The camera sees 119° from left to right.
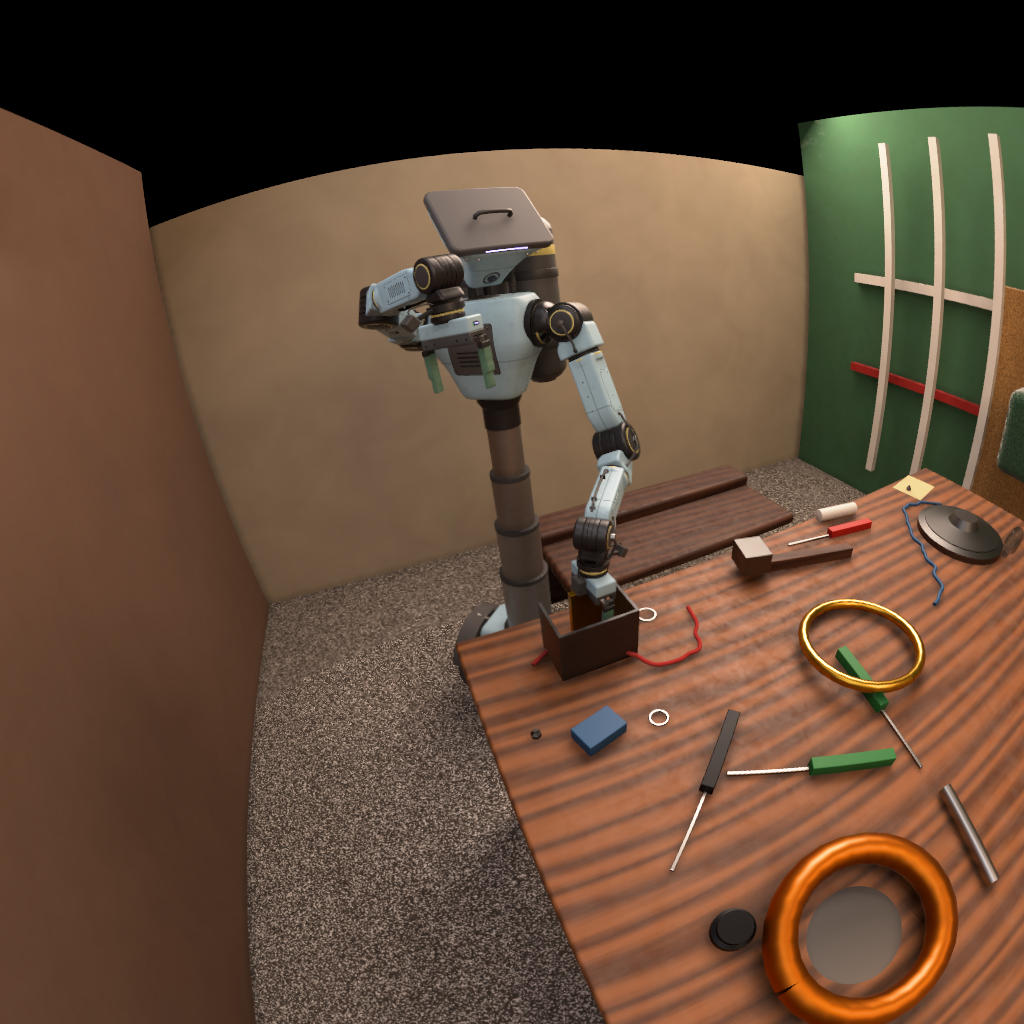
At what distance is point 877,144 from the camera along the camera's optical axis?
1.77 m

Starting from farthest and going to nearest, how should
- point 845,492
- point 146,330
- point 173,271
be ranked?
1. point 845,492
2. point 173,271
3. point 146,330

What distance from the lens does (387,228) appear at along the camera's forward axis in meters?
2.02

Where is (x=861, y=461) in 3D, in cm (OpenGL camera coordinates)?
(246.1, 35.6, -284.4)

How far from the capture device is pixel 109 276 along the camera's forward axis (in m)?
1.26

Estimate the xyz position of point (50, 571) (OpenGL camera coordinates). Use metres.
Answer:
(-1.151, -0.148, -0.836)

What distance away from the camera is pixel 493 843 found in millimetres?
1353

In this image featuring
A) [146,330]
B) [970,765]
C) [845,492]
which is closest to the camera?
[970,765]

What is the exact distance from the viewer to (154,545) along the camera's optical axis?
4.761ft

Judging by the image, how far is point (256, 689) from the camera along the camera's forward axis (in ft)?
6.70

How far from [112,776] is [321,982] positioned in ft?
2.83

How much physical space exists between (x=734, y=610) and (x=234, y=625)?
82.48 inches

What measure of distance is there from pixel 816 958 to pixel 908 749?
44.4 cm

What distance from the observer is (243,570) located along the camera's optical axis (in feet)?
7.75

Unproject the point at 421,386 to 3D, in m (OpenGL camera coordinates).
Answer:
(-0.462, 0.641, -2.427)

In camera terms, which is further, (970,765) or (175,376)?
(175,376)

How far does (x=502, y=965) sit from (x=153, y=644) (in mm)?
1458

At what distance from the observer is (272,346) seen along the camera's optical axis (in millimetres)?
2098

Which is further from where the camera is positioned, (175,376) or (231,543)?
(231,543)

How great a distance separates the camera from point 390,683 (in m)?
2.06

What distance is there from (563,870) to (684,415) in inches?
111.84

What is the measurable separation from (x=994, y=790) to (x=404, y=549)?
2.79m

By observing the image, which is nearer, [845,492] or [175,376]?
[175,376]
